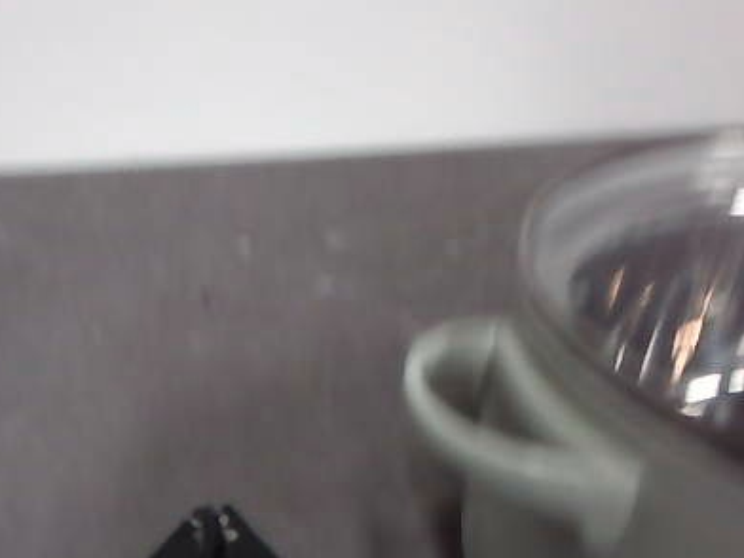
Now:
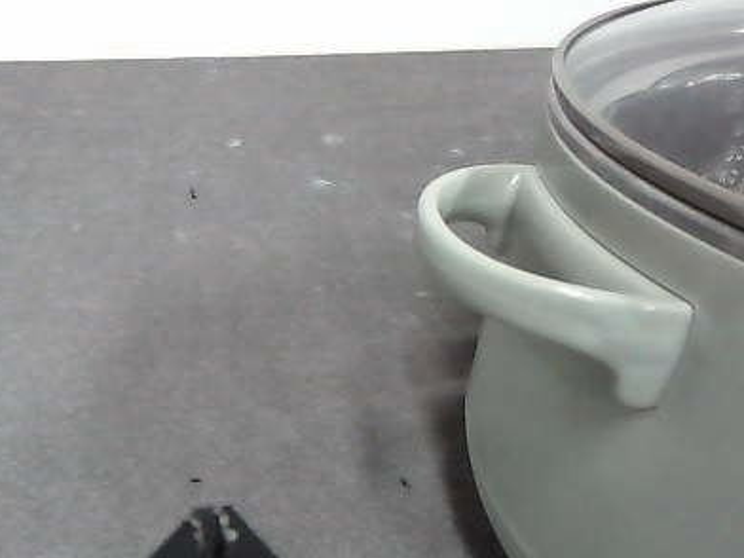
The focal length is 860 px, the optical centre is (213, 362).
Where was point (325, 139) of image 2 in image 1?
[329, 241]
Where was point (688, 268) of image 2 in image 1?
[633, 436]
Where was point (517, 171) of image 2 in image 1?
[494, 324]
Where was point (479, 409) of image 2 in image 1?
[474, 531]
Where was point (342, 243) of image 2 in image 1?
[346, 348]
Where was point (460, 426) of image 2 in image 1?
[457, 537]
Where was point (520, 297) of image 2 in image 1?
[492, 457]
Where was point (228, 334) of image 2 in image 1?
[242, 442]
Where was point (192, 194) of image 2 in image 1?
[205, 300]
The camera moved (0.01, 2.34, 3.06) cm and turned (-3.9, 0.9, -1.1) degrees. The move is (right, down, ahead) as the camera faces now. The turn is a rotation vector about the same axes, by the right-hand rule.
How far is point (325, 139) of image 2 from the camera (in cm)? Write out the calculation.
Same point in image 1: (329, 241)
Lens distortion: small
Corrected for the turn = (329, 241) rotated by (3.9, -0.9, 1.1) degrees = (319, 183)
Parallax in y = 183 - 139 = 44 px
Pixels from centre = 183 - 362 = -179 px
Depth = (focal length · move down - pixels from centre · move ahead) / parallax = (860 · 2.34 - (-179) · 3.06) / 44 = (2012.4 - (-547.74)) / 44 = 2560.14 / 44 = 58.2 cm
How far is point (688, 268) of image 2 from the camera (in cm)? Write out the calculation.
Same point in image 1: (633, 436)
Lens distortion: small
Corrected for the turn = (633, 436) rotated by (3.9, -0.9, 1.1) degrees = (614, 385)
Parallax in y = 385 - 268 = 117 px
Pixels from centre = 385 - 362 = 23 px
Depth = (focal length · move down - pixels from centre · move ahead) / parallax = (860 · 2.34 - 23 · 3.06) / 117 = (2012.4 - 70.38) / 117 = 1942.02 / 117 = 16.6 cm
